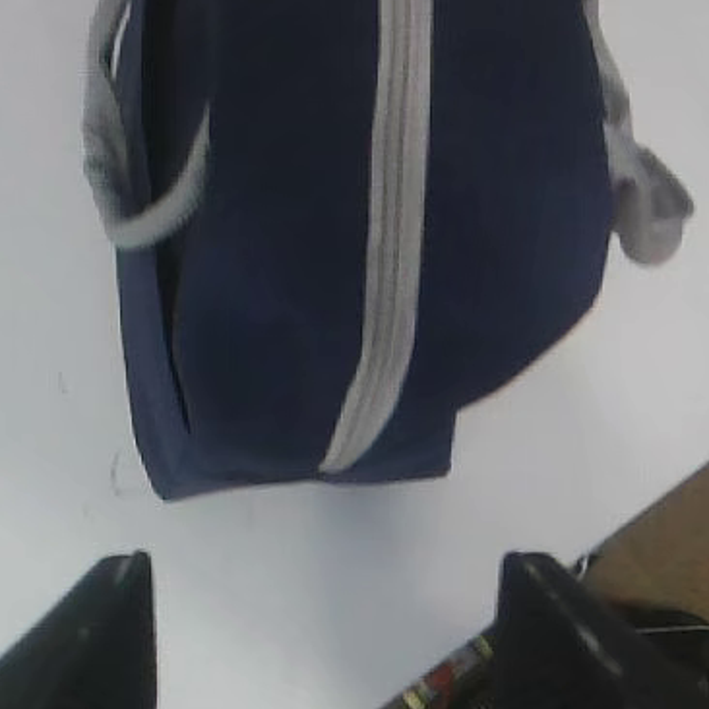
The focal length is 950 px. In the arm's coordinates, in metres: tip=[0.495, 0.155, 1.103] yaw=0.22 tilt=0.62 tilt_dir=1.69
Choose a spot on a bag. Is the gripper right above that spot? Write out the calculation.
Bag: at (355, 72)
Where the gripper would land: (264, 614)
Error right in the picture ≈ 0.016 m
Error up in the picture ≈ 0.142 m
Picture right, in the arm's axes = (cos(yaw), sin(yaw)) = (cos(0.22), sin(0.22)) = (0.976, 0.218)
Picture up, in the arm's axes = (-sin(yaw), cos(yaw)) = (-0.218, 0.976)
Move = error right · picture right + error up · picture up = 0.016 · (0.976, 0.218) + 0.142 · (-0.218, 0.976) = (-0.015, 0.142) m
Target = tip + move = (0.495, 0.155) + (-0.015, 0.142) = (0.480, 0.297) m
Distance to move = √((-0.015)² + 0.142²) = 0.143 m
Lined up (within 0.02 m)? 0.143 ≥ 0.02, so no
